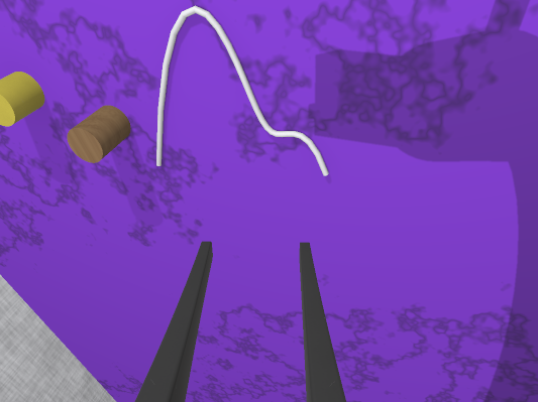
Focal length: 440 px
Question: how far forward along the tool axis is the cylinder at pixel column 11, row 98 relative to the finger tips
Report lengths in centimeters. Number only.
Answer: 18.5

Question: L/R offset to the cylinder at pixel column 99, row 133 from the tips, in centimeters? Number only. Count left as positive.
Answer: +12.8

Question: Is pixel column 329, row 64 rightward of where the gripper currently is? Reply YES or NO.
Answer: YES

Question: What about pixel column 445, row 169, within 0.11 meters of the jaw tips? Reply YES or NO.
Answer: NO

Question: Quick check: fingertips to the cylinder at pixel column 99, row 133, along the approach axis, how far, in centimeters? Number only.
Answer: 16.0

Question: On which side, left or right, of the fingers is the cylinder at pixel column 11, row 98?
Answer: left

